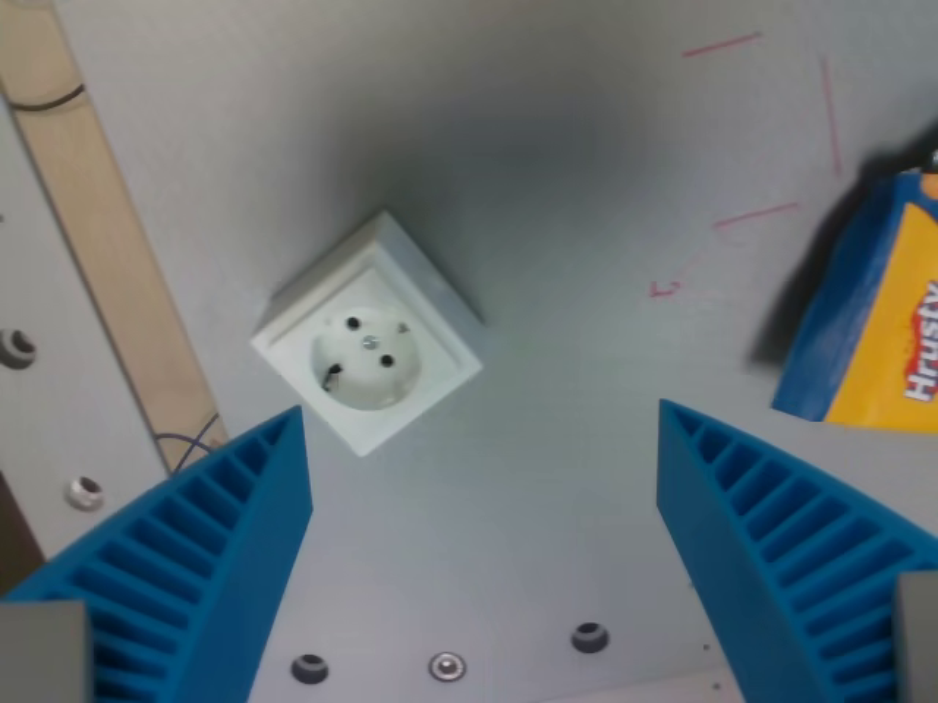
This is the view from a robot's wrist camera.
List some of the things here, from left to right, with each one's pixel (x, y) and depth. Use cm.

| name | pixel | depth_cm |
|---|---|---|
| wooden strip | [69, 148] | 34.3 |
| white power socket | [371, 336] | 33.6 |
| blue yellow snack package | [863, 352] | 33.6 |

